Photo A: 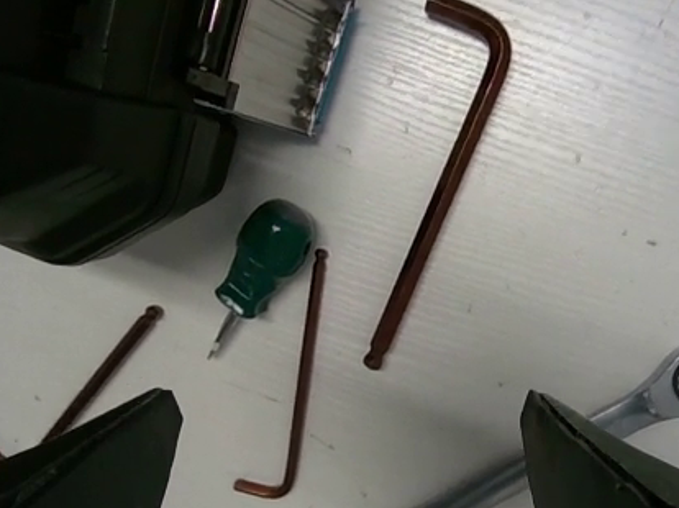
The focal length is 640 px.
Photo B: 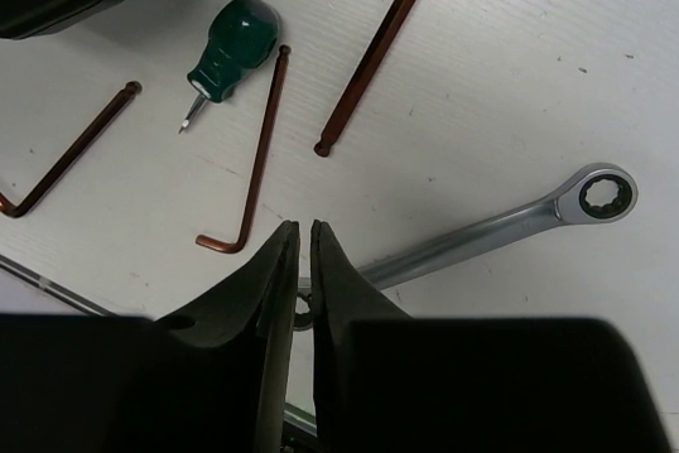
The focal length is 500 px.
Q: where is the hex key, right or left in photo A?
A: right
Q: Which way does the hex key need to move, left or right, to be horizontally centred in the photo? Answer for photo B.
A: right
